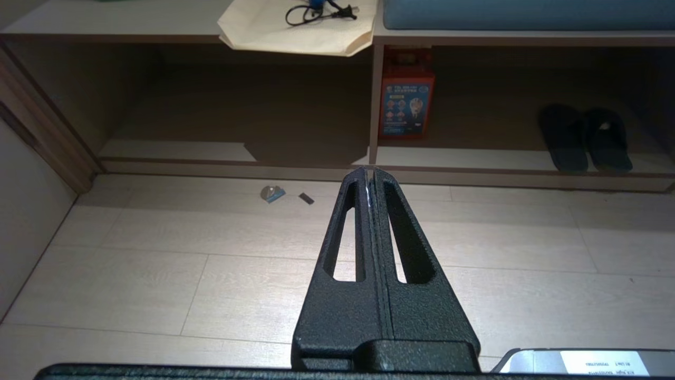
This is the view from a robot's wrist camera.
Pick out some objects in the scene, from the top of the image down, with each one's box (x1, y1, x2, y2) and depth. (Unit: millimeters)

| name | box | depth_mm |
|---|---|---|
| beige paper bag | [218, 0, 377, 56] | 686 |
| red box | [379, 47, 435, 139] | 857 |
| dark slipper | [538, 104, 588, 173] | 963 |
| dark slipper | [585, 108, 633, 173] | 925 |
| small silver blue object | [261, 186, 285, 203] | 975 |
| silver device with label | [492, 349, 675, 377] | 443 |

